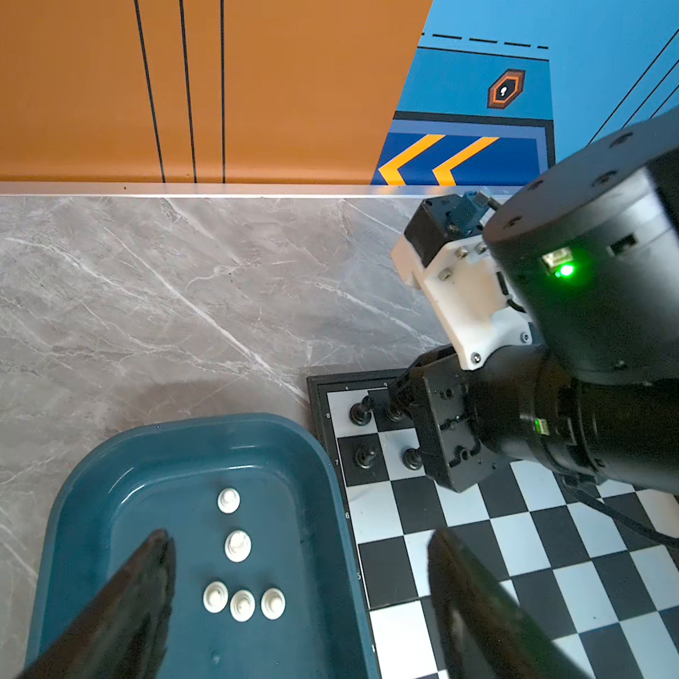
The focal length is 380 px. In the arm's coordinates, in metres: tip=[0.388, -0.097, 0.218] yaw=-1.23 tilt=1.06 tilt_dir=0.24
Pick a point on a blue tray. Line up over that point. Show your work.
Blue tray: at (147, 482)
Where the gripper would land: (250, 587)
Gap right in the image ≈ -0.078 m
Gap up in the image ≈ 0.061 m
Image right, in the arm's axes = (cos(yaw), sin(yaw)) = (cos(-1.23), sin(-1.23)) = (0.334, -0.942)
Image up, in the arm's axes = (-sin(yaw), cos(yaw)) = (0.942, 0.334)
Move = gap right × image right + gap up × image up = -0.078 × (0.334, -0.942) + 0.061 × (0.942, 0.334) = (0.031, 0.094) m
Goal = tip + move = (0.388, -0.097) + (0.031, 0.094) = (0.419, -0.003) m
Length of the move = √(0.031² + 0.094²) = 0.099 m
Already lined up (within 0.02 m)? 0.099 ≥ 0.02, so no
